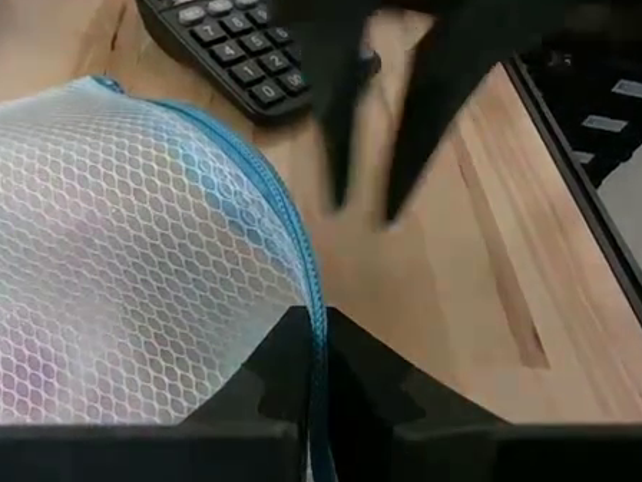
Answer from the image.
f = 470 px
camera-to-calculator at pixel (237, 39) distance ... 10.5 inches.
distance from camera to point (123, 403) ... 5.3 inches.
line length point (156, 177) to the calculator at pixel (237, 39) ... 6.0 inches.
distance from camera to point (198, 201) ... 5.8 inches.
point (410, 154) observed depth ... 6.1 inches.
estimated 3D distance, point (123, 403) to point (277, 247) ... 2.6 inches.
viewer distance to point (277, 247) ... 5.5 inches.
